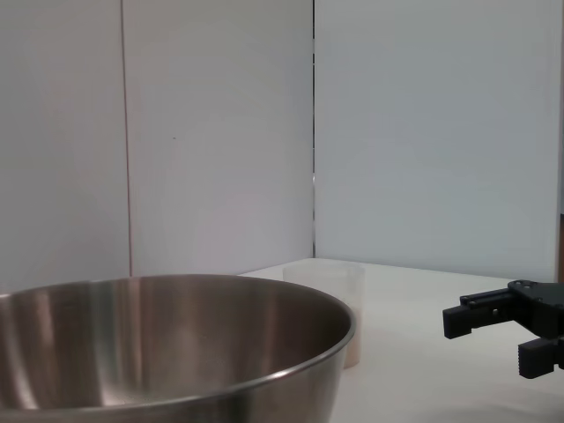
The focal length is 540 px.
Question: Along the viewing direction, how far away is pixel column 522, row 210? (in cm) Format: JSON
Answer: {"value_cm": 77.7}

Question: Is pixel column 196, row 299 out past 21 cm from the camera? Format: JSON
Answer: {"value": true}

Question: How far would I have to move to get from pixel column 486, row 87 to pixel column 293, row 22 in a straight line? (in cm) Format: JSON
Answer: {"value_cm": 32.8}

